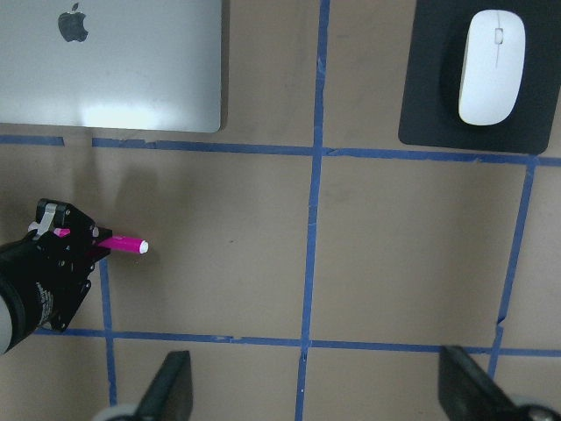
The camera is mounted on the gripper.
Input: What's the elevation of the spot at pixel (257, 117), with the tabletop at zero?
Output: 0.000 m.
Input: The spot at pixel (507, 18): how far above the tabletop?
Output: 0.016 m.
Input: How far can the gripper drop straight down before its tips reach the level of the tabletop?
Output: 0.309 m.
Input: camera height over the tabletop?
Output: 0.449 m.
